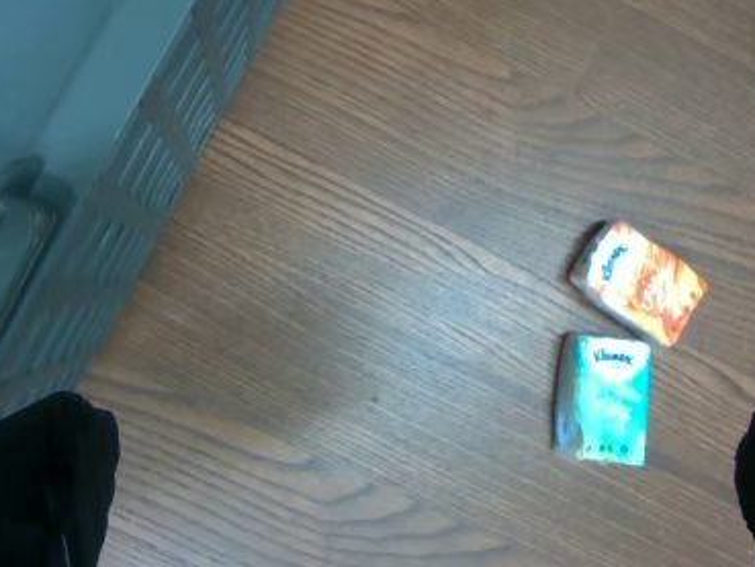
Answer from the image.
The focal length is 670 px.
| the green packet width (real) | 2.1in |
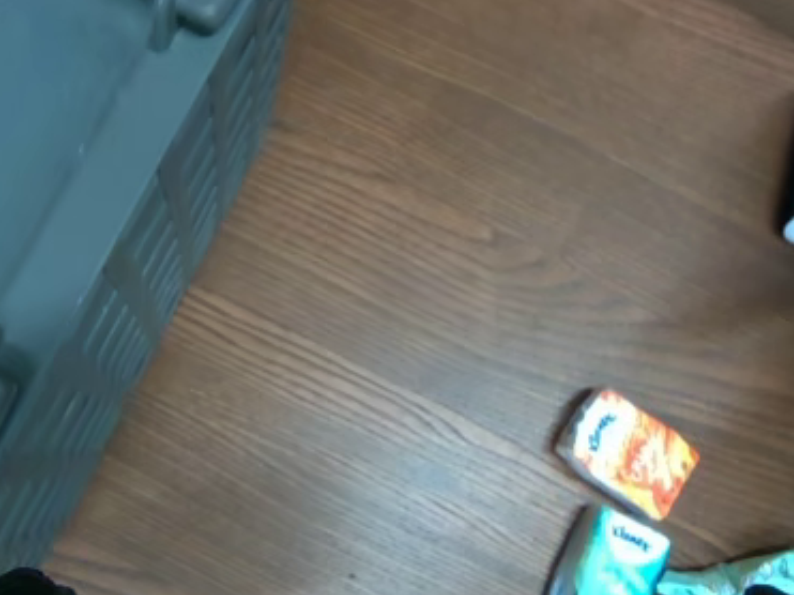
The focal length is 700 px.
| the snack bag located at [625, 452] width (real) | 2.1in |
